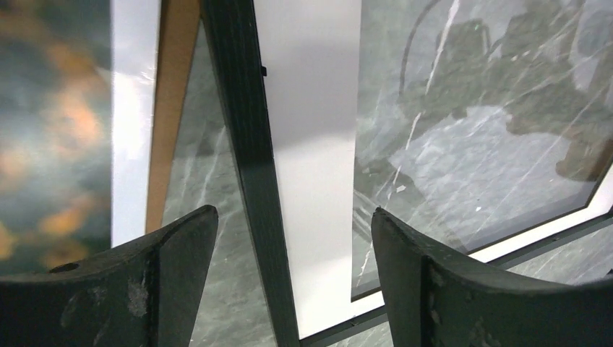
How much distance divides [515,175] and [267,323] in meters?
0.271

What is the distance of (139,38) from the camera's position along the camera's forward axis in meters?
0.132

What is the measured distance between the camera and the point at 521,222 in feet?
1.156

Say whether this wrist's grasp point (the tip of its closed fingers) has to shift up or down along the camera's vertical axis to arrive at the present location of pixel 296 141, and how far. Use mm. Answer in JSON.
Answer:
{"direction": "up", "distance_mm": 38}

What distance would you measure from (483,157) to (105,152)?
0.275 meters

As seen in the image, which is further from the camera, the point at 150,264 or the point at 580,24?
the point at 580,24

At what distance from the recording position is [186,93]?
0.153 meters

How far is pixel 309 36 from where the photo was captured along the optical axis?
0.515 feet

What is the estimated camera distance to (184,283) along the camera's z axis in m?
0.110

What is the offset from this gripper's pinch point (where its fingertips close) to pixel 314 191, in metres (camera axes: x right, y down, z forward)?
(0.012, -0.007, 0.063)

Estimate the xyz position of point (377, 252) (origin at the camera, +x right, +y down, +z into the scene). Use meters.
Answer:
(0.032, 0.034, 0.138)

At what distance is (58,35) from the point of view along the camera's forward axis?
12.2 centimetres

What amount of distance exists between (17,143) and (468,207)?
32.9 cm

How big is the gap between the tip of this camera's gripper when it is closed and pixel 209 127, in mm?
65

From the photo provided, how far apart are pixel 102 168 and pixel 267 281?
0.137m

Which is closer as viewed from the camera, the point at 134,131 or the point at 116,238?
the point at 134,131

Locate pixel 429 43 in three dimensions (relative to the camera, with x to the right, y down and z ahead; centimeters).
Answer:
(7.5, -8.0, 18.8)

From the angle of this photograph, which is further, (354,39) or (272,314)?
(272,314)

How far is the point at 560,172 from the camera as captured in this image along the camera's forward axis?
326 millimetres

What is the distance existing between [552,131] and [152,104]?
329 mm

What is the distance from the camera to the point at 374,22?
168mm

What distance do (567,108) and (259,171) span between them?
280mm

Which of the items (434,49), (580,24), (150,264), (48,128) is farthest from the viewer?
(580,24)

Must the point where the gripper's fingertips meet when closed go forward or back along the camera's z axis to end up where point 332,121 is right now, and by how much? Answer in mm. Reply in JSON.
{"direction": "forward", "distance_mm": 40}

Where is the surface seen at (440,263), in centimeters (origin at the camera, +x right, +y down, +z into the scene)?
(3.6, 2.3, 8.2)

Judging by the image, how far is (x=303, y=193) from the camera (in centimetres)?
20.9

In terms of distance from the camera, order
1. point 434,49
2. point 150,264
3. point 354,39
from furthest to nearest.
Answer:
1. point 434,49
2. point 354,39
3. point 150,264
